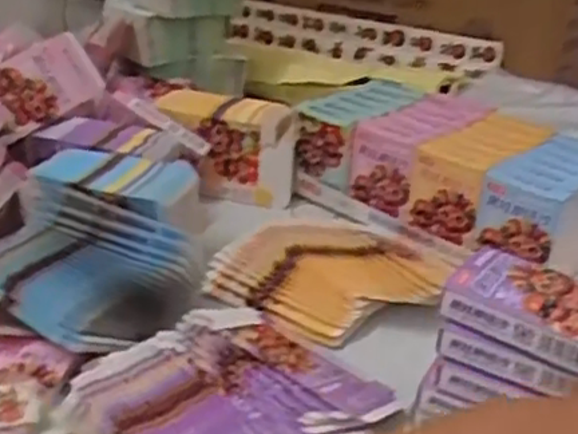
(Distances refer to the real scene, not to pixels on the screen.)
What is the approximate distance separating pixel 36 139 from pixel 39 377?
0.280 metres

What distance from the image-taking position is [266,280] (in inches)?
25.27

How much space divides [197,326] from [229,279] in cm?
11.1

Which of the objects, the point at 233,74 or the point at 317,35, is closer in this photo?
the point at 233,74

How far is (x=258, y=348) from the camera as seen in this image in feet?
1.745

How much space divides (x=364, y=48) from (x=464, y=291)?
0.823 metres

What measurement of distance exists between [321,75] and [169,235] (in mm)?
663

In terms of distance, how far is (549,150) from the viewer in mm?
724

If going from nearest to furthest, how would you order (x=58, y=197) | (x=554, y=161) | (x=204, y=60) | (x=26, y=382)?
(x=26, y=382) < (x=58, y=197) < (x=554, y=161) < (x=204, y=60)

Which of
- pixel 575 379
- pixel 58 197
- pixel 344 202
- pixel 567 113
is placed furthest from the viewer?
pixel 567 113

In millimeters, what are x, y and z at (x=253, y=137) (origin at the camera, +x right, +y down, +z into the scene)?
(-35, -79, 794)

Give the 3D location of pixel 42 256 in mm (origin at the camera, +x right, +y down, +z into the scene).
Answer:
(-182, 29, 585)

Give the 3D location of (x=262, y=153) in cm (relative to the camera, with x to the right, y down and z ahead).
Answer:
(-2.6, -6.4, 80.4)

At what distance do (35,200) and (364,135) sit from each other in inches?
11.74

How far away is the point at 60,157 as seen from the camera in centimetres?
71.2

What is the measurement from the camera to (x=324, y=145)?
0.778m

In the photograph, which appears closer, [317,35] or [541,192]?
[541,192]

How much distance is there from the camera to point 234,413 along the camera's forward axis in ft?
1.549

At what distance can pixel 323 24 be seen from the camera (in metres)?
1.248

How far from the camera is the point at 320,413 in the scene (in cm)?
48.5

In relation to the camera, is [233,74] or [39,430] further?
[233,74]

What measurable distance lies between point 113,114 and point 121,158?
99mm

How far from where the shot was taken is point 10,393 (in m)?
0.506
